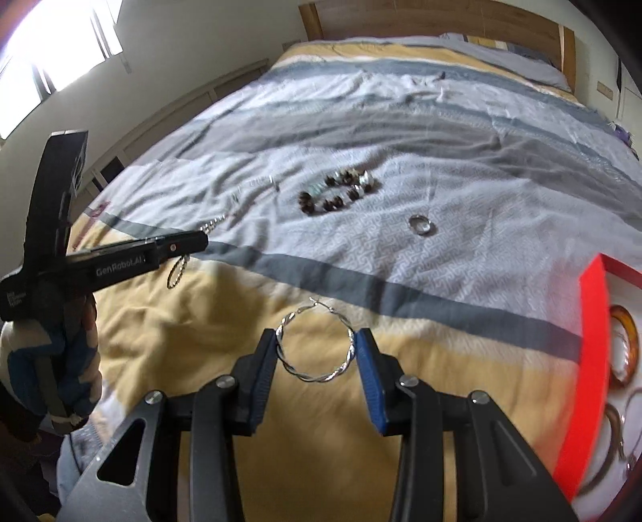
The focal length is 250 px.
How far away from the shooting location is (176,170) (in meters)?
0.401

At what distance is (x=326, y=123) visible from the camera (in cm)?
35.5

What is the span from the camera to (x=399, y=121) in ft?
1.042

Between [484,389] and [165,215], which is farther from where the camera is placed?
[165,215]

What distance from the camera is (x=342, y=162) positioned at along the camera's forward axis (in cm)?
27.1

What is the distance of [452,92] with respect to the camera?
0.404 metres

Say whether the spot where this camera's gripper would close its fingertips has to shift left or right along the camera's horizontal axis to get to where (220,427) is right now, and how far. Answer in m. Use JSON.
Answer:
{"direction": "left", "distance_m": 0.029}

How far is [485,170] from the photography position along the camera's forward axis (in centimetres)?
21.8

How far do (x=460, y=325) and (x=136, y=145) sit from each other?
1550 millimetres

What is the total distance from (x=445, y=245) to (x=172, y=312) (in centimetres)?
23.9

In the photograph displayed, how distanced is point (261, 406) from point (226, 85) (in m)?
1.946

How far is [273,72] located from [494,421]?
1.403 metres

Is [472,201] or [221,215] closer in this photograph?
[472,201]

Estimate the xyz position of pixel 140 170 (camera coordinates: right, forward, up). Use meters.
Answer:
(-0.470, 0.489, 0.264)

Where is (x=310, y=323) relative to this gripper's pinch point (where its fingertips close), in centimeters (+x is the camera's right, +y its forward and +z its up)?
(-0.6, 3.5, 0.0)

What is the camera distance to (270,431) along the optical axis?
121mm

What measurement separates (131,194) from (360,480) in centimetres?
58.6

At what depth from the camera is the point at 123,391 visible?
0.158 metres

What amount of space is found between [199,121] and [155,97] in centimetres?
80.0

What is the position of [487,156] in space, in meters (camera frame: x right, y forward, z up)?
(0.215, 0.232, 0.144)

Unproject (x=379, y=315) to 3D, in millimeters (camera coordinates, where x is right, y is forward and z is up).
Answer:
(41, 157, -29)

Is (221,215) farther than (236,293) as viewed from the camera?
Yes

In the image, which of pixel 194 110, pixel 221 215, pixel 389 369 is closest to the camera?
pixel 389 369

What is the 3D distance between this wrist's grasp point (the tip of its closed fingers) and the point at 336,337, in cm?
2.9

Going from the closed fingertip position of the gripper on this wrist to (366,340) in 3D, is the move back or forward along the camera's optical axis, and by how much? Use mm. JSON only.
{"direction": "back", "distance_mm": 22}

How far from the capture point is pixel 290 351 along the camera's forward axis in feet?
0.508

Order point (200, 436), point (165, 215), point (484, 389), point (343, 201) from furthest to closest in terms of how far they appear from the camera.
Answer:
point (165, 215) > point (343, 201) > point (484, 389) > point (200, 436)
